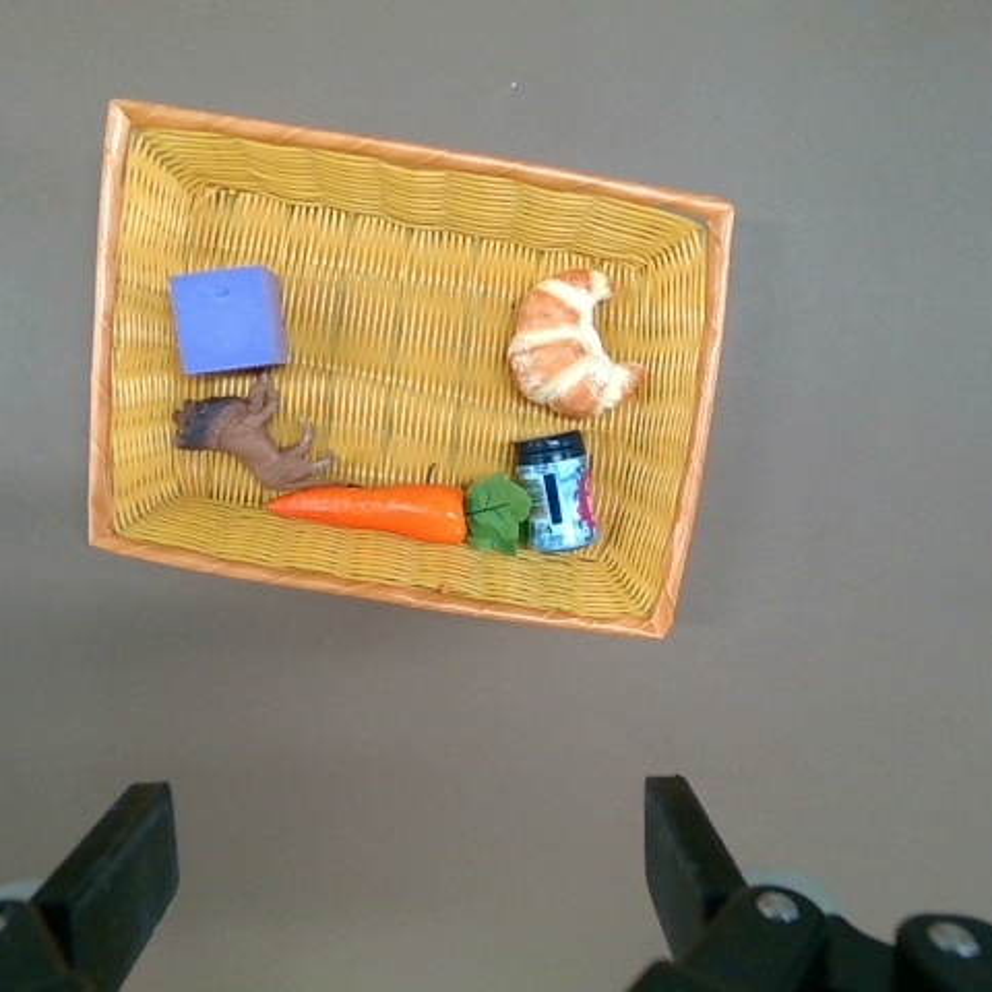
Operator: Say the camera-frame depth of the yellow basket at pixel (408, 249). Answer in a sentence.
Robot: From the lens, the yellow basket at pixel (408, 249) is about 54.7 cm away.
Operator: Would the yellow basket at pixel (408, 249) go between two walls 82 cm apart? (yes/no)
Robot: yes
